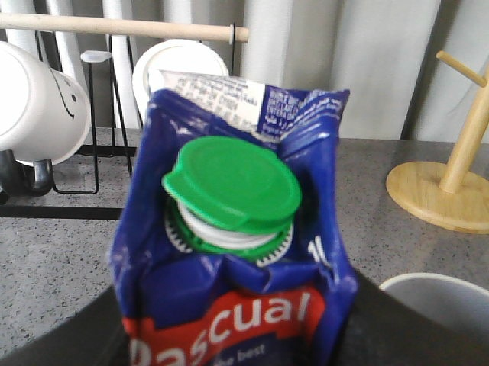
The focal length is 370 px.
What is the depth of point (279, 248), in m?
0.08
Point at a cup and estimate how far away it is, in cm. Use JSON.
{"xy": [451, 301], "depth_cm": 18.9}
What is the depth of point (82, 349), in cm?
6.2
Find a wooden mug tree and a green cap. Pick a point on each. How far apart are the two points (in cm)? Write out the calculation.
Wooden mug tree: pixel (444, 194), depth ≈ 42.2 cm
Green cap: pixel (230, 181), depth ≈ 7.9 cm
Difference in the image plane ≈ 22.8 cm
Depth difference = 42.2 − 7.9 = 34.3 cm
Distance = √(difference in the image plane² + depth difference²) = √(22.8² + 34.3²) = 41.2 cm
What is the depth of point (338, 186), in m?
0.45
